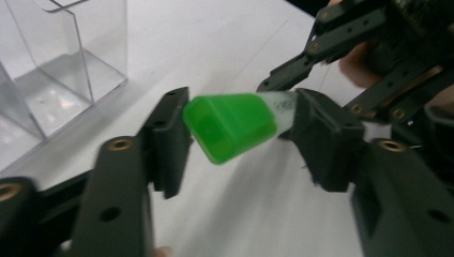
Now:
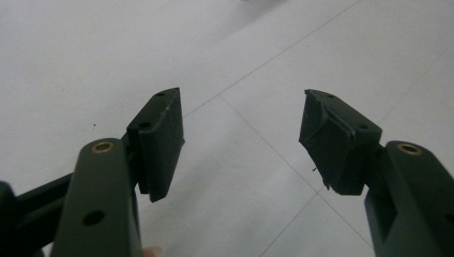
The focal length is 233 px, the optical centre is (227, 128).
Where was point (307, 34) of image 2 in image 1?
hidden
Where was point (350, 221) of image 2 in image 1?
out of view
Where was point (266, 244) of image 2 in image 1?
out of view
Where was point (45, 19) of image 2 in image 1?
out of view
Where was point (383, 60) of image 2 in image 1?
[202, 246]
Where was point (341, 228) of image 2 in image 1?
out of view
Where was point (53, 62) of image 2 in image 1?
out of view
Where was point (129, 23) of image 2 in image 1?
out of view
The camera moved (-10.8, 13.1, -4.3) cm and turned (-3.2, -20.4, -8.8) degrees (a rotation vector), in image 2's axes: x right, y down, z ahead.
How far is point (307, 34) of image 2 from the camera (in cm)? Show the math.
Match in image 1: hidden, so can't triangulate
Depth ≈ 20.7 cm
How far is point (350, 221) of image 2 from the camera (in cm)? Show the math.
Match in image 1: out of view, so can't triangulate
Depth ≈ 13.4 cm
